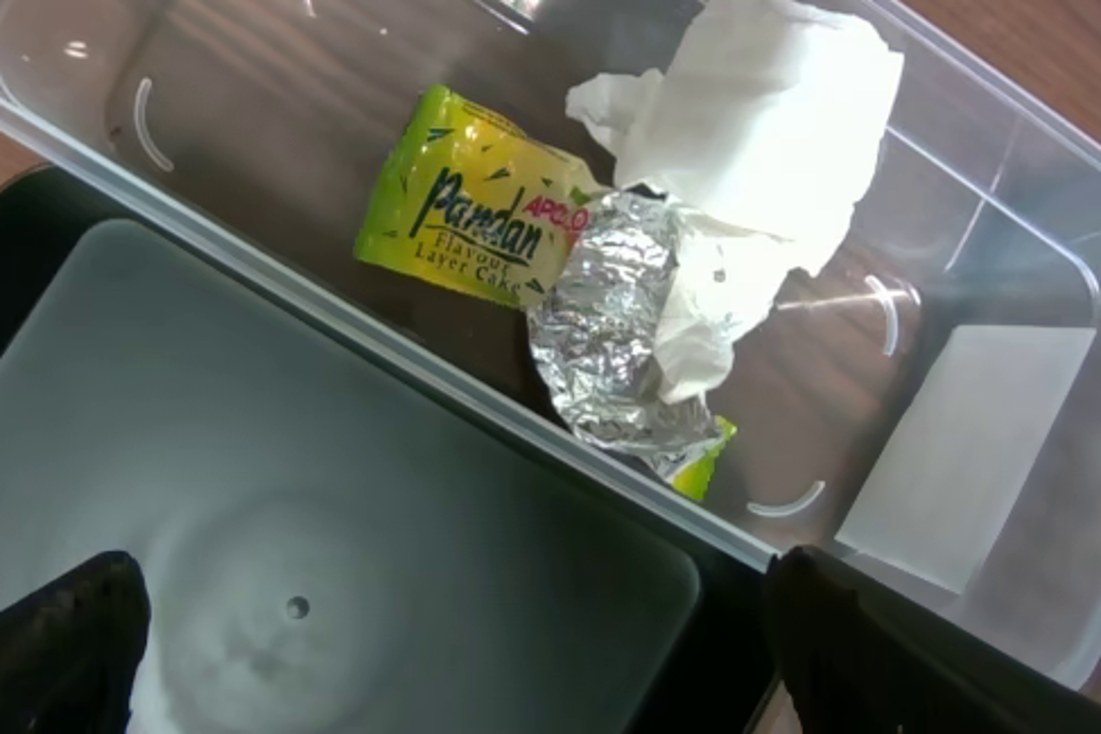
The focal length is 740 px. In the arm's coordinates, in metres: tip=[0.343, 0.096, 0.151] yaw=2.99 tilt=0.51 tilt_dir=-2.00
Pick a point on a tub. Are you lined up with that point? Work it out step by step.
Tub: at (184, 57)
Where the gripper would land: (385, 444)
Gap right in the picture ≈ -0.068 m
Gap up in the picture ≈ 0.127 m
Picture right, in the arm's axes = (cos(yaw), sin(yaw)) = (cos(2.99), sin(2.99)) = (-0.989, 0.151)
Picture up, in the arm's axes = (-sin(yaw), cos(yaw)) = (-0.151, -0.989)
Move = gap right × picture right + gap up × picture up = -0.068 × (-0.989, 0.151) + 0.127 × (-0.151, -0.989) = (0.048, -0.136) m
New position = tip + move = (0.343, 0.096) + (0.048, -0.136) = (0.391, -0.040) m
Distance to move = √(0.048² + (-0.136)²) = 0.144 m
Lined up (within 0.02 m)? 0.144 ≥ 0.02, so no
